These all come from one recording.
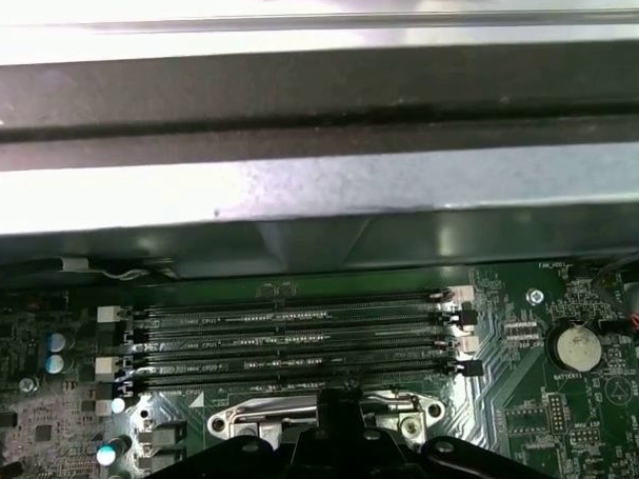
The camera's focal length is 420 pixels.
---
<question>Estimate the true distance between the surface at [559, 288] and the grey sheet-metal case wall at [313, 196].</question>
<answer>roughly 19.2 cm</answer>
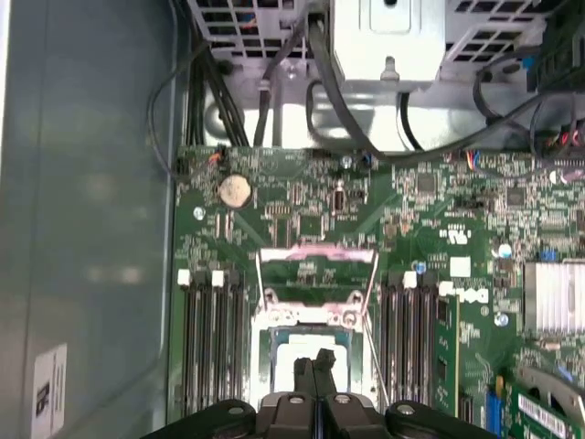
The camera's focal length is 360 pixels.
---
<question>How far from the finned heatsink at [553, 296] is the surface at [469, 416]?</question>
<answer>roughly 9.1 cm</answer>
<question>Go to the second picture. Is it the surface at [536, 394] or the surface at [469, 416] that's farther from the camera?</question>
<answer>the surface at [469, 416]</answer>
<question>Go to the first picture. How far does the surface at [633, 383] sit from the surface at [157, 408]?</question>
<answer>roughly 21.5 cm</answer>
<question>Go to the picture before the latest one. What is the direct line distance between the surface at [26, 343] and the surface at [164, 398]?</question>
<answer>roughly 6.8 cm</answer>
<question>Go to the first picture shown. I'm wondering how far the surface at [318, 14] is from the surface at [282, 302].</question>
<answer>roughly 16.6 cm</answer>
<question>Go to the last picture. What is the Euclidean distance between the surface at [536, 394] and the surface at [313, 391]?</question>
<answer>roughly 14.7 cm</answer>
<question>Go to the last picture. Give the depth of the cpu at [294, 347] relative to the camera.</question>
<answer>roughly 22.5 cm</answer>
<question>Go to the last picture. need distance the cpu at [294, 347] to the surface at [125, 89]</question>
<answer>roughly 17.2 cm</answer>
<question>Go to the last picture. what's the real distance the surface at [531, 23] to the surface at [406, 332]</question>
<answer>roughly 19.3 cm</answer>
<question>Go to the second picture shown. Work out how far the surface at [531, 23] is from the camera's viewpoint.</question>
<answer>roughly 20.0 cm</answer>
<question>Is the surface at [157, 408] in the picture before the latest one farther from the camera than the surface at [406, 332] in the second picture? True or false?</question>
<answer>false</answer>
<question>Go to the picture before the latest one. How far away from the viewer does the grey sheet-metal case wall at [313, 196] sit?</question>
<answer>roughly 4.4 cm</answer>
